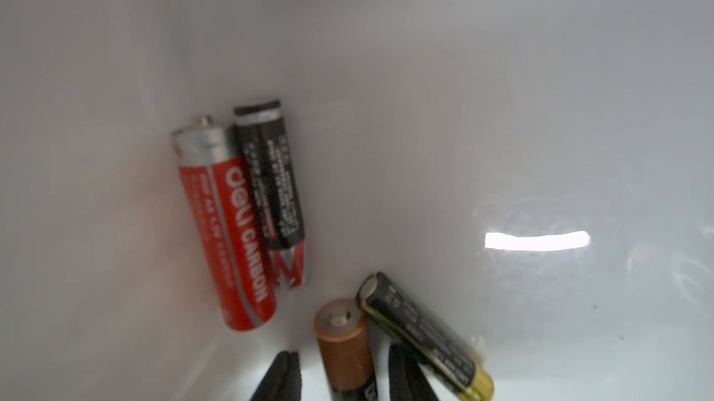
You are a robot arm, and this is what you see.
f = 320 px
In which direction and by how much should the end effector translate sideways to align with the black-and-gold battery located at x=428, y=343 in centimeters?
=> Probably 2.1 centimetres right.
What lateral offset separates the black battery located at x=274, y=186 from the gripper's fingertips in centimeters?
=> Probably 1.6 centimetres left.
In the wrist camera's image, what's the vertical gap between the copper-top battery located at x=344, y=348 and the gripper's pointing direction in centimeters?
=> Estimate: 2.0 centimetres up.
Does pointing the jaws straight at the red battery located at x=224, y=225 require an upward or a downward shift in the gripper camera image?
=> Shift up, then it points at the red battery located at x=224, y=225.
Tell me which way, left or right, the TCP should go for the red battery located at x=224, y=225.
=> Left, judging by the image.
